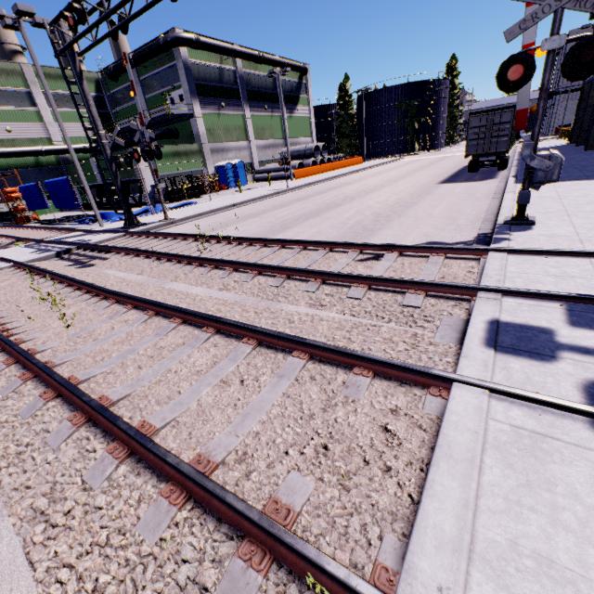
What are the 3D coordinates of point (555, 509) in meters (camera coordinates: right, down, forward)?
(1.77, 1.45, 2.03)

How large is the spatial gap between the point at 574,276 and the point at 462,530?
5025 mm

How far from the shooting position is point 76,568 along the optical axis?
2275mm

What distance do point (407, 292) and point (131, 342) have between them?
4971 millimetres

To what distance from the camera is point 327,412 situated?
3211 millimetres

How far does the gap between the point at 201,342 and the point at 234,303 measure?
157 centimetres

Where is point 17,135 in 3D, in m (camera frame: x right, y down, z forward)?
(-30.41, -17.50, 32.28)

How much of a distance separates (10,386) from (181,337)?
2.45 m

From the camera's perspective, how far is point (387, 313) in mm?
5094

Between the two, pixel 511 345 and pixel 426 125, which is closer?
pixel 511 345

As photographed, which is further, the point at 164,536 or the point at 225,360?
the point at 225,360

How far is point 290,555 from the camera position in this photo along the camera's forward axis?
2021 mm

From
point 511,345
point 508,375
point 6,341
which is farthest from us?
point 6,341

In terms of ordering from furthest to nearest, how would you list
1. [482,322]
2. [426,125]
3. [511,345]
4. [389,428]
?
[426,125] → [482,322] → [511,345] → [389,428]

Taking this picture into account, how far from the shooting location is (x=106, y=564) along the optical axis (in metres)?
2.25

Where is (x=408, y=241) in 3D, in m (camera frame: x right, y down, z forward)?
(3.26, -1.61, 8.66)

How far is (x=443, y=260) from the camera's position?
659cm

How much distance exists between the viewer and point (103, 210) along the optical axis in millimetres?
30266

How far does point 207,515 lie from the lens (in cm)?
240

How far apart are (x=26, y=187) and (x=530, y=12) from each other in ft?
103

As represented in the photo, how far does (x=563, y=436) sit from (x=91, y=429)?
4.72 m

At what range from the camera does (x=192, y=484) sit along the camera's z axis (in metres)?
2.56

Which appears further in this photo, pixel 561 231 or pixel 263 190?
pixel 263 190
